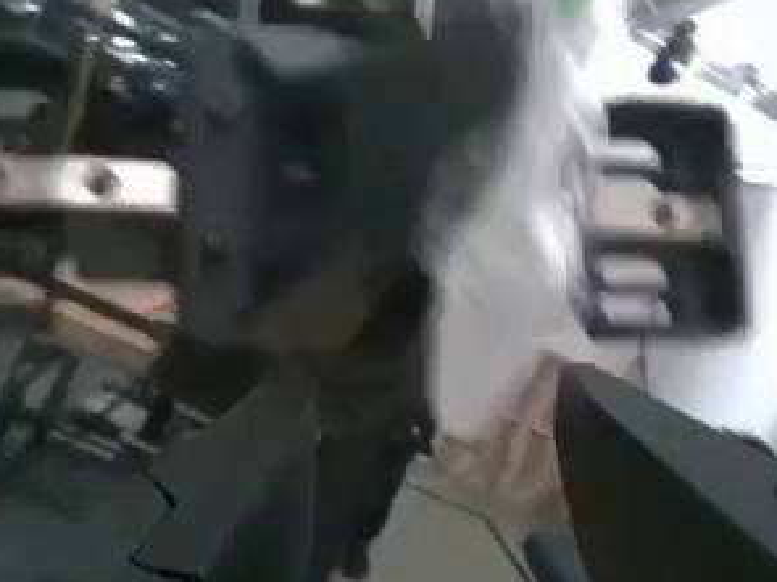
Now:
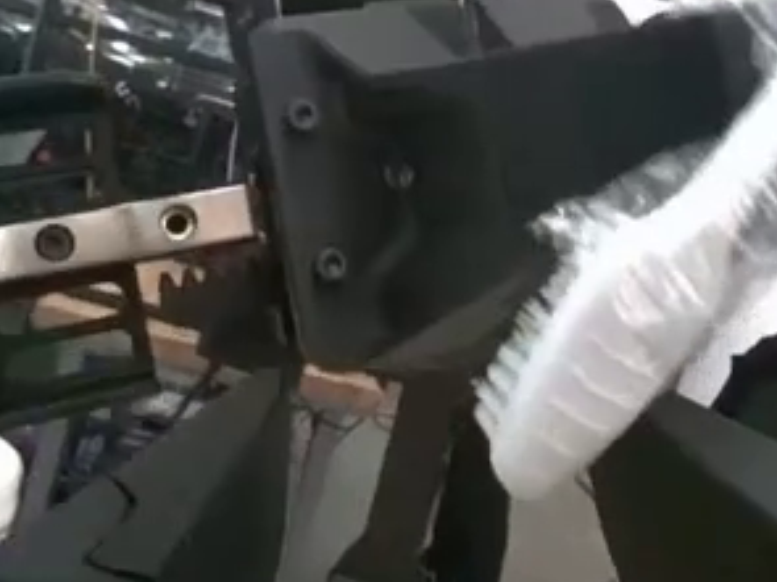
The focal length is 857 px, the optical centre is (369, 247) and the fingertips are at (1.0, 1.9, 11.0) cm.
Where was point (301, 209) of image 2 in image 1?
[202, 189]
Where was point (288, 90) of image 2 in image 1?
[216, 81]
